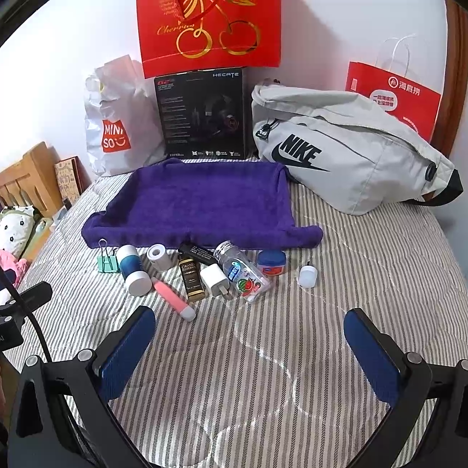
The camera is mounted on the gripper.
**Question:** If the white charger and the small white cap at pixel [307, 276] swapped places, would the white charger end up farther left in the picture?
**Answer:** no

**Question:** Suppose a coordinate system puts the white charger at a lower x than the blue-and-white cylinder at pixel [132, 269]. Toward which image side, left or right, does x increase?
**Answer:** left

**Question:** If I tell a helper to swap the small white cap at pixel [307, 276] with the pink tube, in which direction would they carry the small white cap at pixel [307, 276] across the image, right or left?
**Answer:** left

**Question:** Pushing the white tape roll leftward: does that bring it nearer the image centre?
**Answer:** no

